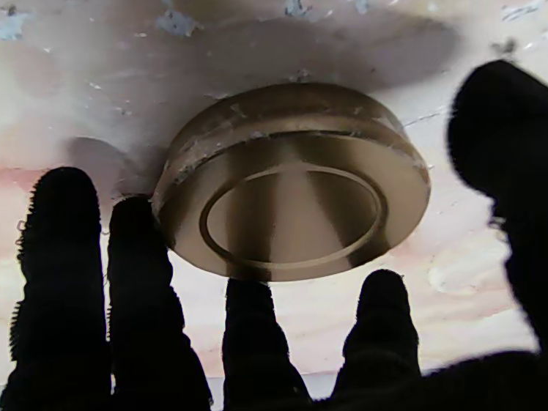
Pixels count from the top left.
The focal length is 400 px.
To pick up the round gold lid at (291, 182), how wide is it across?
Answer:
I'd say 7.2 centimeters.
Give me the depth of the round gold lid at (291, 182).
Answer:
The camera is 10.7 centimeters from the round gold lid at (291, 182).
